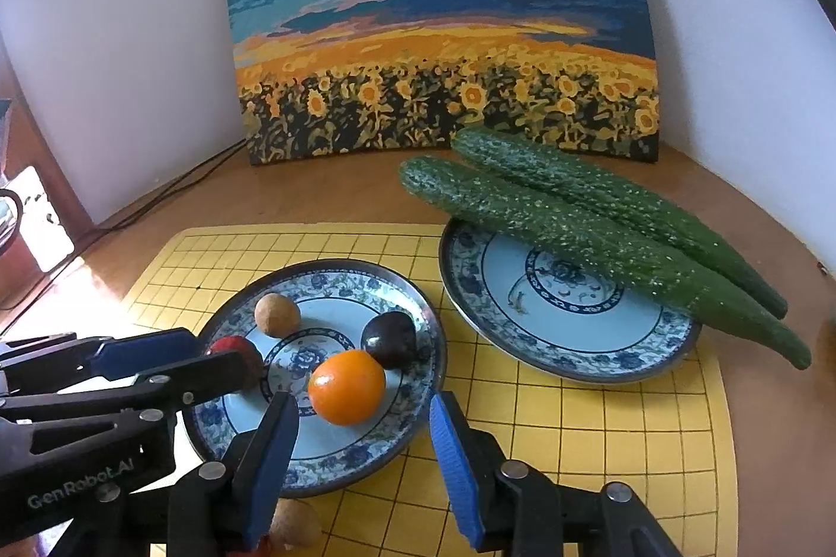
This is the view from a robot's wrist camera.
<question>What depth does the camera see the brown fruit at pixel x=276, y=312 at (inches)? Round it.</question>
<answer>8 in</answer>
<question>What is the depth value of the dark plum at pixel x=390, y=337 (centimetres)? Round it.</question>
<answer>17 cm</answer>
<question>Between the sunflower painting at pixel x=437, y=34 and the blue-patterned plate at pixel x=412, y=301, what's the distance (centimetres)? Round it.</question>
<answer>30 cm</answer>
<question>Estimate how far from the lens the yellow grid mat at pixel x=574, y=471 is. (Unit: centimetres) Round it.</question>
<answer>13 cm</answer>
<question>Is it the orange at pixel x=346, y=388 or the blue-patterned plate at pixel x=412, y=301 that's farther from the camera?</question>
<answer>the blue-patterned plate</answer>
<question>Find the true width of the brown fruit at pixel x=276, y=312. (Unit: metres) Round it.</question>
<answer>0.03 m</answer>
